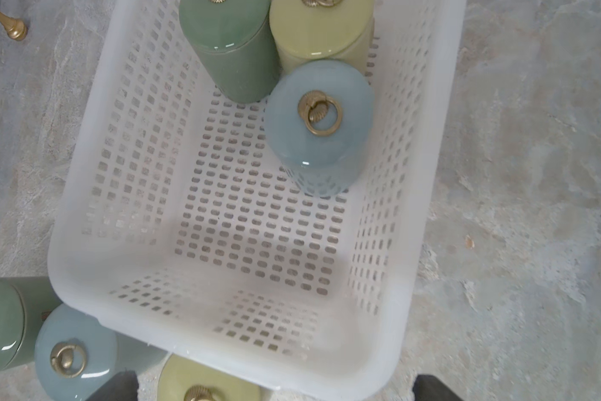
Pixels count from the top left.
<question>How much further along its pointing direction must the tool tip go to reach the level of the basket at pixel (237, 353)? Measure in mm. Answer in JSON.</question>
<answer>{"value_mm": 71}</answer>
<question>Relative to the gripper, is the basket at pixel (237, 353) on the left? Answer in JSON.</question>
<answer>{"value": true}</answer>
